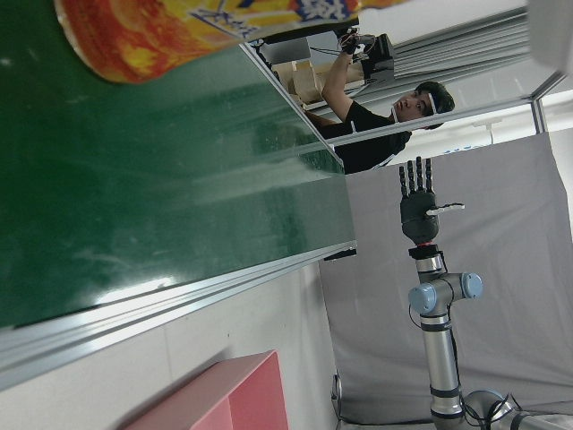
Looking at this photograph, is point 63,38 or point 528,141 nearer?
point 63,38

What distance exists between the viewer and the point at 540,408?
143.2 cm

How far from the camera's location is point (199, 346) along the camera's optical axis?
670 millimetres

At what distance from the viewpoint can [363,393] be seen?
1549 mm

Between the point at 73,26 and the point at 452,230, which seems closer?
the point at 73,26

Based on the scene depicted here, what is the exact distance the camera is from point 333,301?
1.680m

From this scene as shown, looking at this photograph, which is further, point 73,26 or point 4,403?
point 4,403

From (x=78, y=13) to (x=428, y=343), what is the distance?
1.138m

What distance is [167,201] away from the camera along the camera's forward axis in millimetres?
256

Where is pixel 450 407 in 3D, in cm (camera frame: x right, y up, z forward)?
(42.2, -49.9, 107.0)

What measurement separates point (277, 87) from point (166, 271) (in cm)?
45.6

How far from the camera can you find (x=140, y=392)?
51.4 cm

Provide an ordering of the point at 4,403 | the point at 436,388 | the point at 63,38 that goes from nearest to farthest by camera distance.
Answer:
the point at 63,38 → the point at 4,403 → the point at 436,388

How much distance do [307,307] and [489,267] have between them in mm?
712

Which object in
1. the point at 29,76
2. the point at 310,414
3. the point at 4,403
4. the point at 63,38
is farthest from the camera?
the point at 310,414

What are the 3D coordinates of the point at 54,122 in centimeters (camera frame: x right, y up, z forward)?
(-10.0, 3.9, 17.6)

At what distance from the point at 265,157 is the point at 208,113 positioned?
0.159 m

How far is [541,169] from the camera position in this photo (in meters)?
1.517

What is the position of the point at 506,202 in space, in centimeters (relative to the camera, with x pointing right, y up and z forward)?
(81.6, 4.8, 154.2)

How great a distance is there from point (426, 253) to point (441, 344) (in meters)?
0.267

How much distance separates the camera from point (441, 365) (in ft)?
3.597

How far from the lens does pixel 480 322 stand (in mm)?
1533

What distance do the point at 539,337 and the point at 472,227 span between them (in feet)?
1.473
